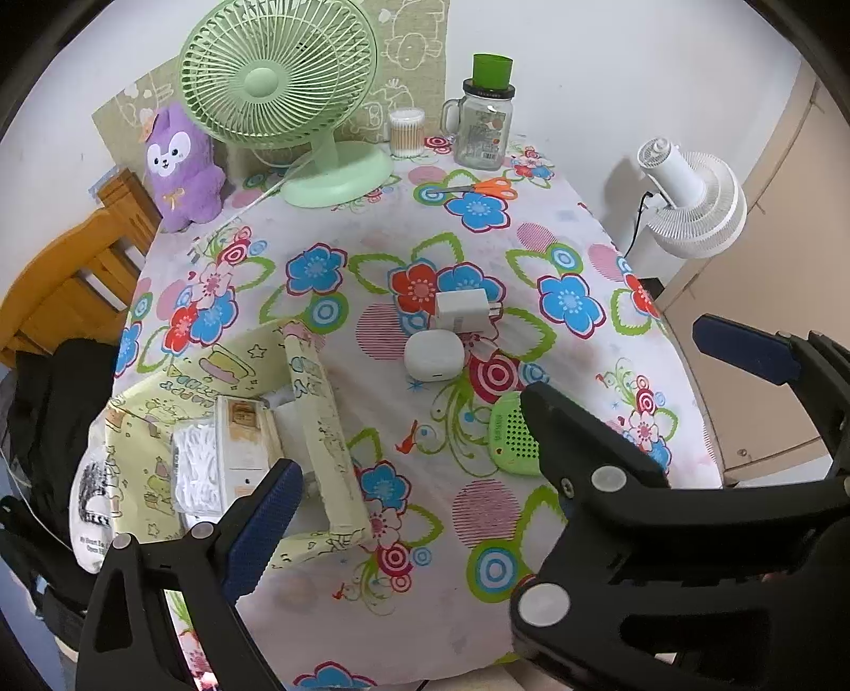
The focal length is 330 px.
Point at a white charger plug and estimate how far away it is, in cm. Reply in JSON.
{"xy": [462, 311], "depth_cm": 28.0}
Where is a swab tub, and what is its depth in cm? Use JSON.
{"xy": [407, 133], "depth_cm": 40.2}
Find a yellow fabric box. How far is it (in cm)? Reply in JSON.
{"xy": [319, 426], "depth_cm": 18.4}
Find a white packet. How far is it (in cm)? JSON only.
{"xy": [197, 468], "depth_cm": 22.6}
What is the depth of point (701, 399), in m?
1.060
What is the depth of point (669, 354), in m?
0.307
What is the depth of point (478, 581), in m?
0.223
